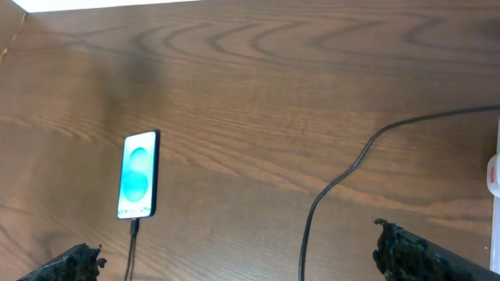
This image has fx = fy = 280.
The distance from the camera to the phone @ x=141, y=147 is 52.1 centimetres.
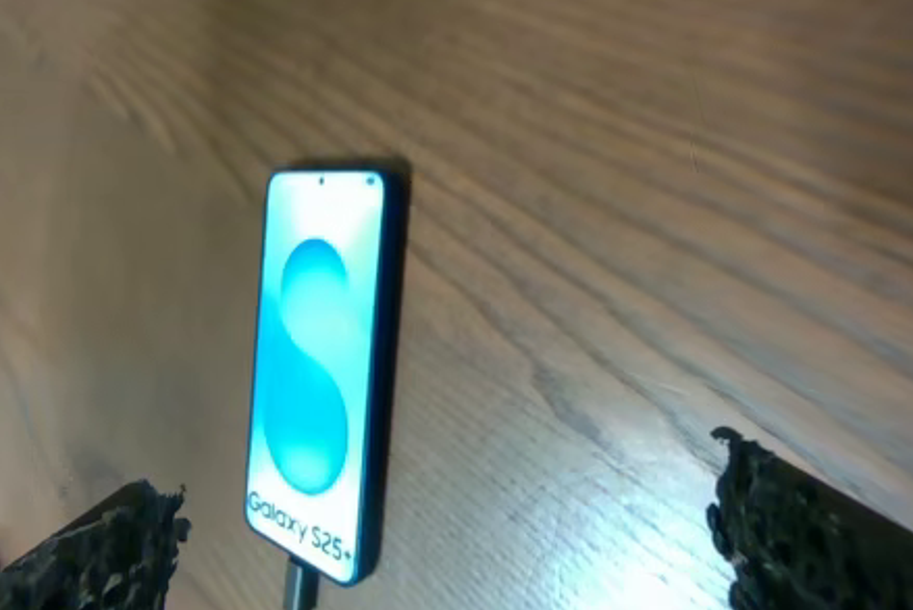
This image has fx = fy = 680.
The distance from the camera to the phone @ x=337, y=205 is 25.9 centimetres.
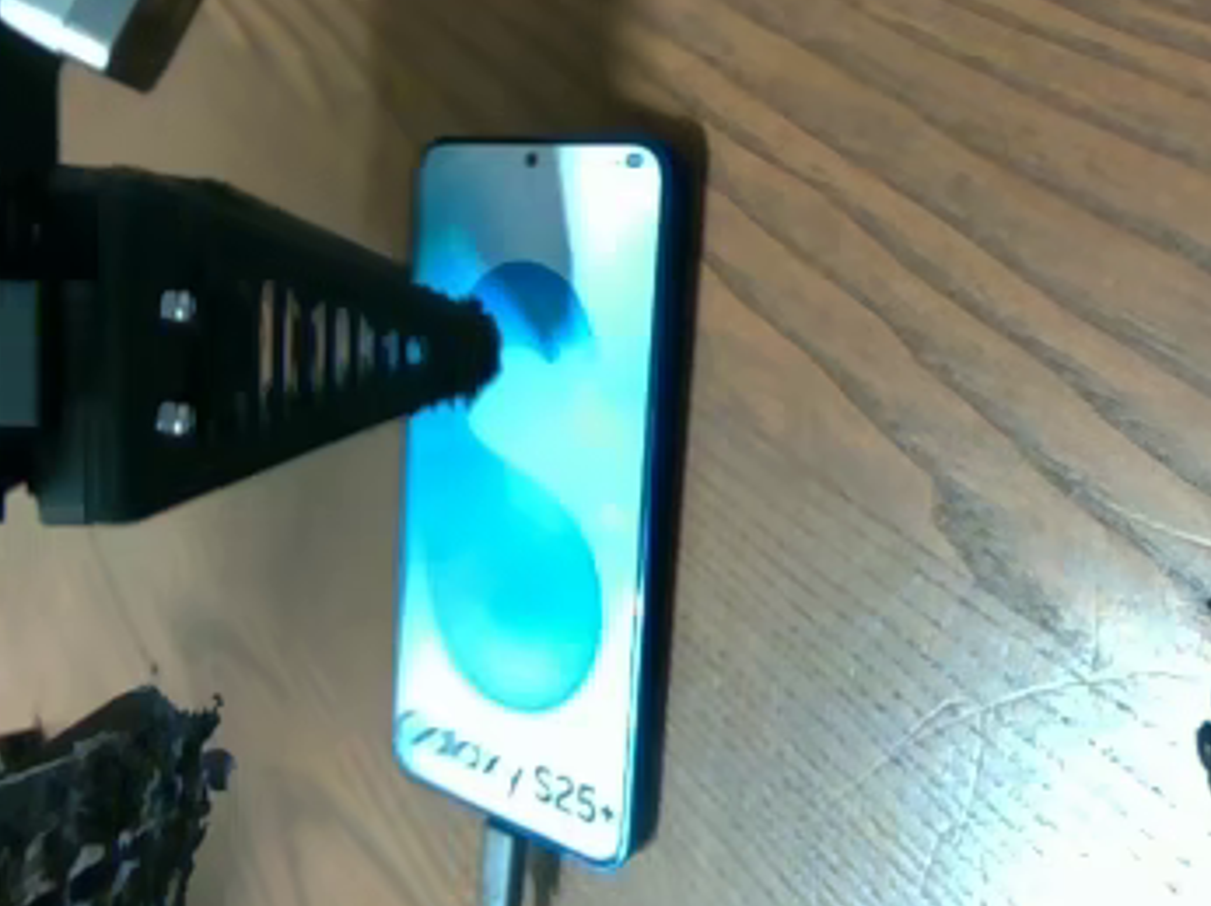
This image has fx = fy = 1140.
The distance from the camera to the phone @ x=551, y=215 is 25.0 centimetres.
